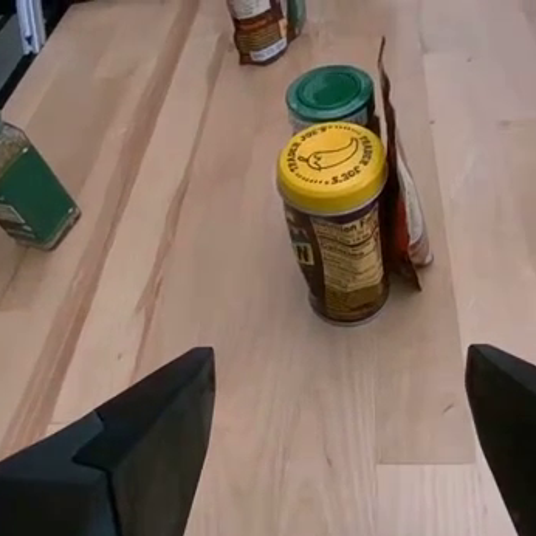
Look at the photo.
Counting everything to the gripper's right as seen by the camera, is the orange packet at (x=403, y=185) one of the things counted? yes
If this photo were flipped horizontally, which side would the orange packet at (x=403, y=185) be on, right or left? left
